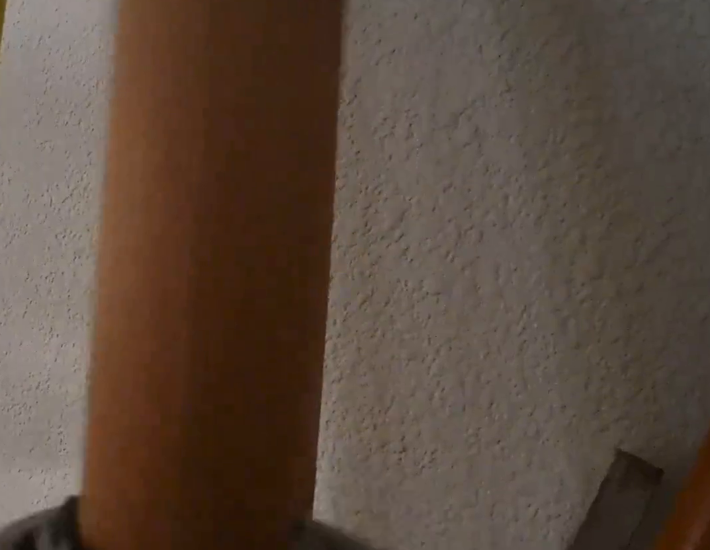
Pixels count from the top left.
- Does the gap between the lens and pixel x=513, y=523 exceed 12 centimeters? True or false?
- true
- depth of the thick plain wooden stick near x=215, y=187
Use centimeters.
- 9 centimeters
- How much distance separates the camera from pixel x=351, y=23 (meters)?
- 0.28 meters
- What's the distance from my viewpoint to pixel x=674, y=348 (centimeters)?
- 26 centimeters
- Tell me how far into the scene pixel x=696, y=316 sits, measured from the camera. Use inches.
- 10 inches
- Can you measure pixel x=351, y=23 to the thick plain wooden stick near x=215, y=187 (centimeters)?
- 22 centimeters
